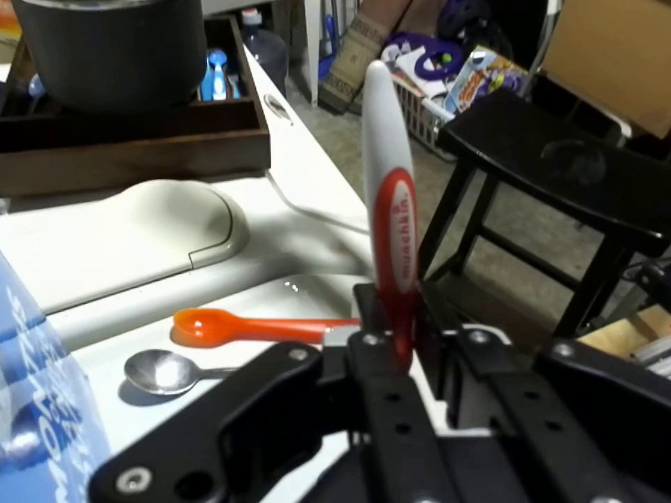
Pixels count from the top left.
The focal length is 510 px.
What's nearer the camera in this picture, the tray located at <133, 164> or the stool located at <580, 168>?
The tray

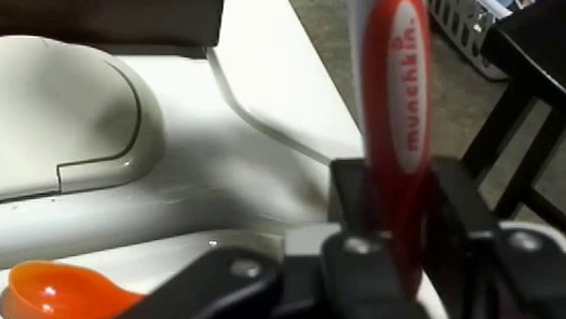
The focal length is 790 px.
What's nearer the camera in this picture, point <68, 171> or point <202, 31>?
Point <68, 171>

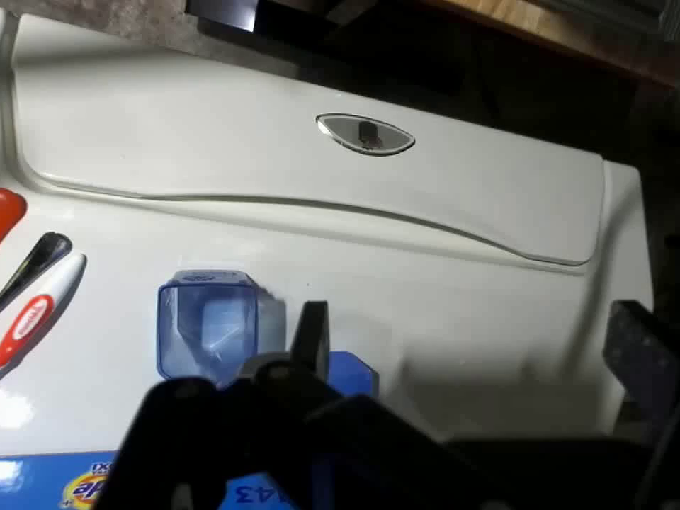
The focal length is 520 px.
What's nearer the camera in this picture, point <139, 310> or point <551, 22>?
Point <139, 310>

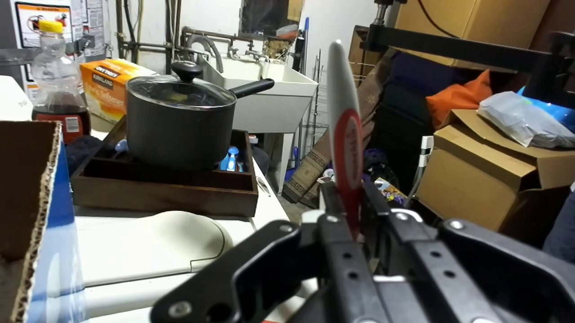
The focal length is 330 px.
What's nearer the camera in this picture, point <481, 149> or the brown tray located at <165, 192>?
The brown tray located at <165, 192>

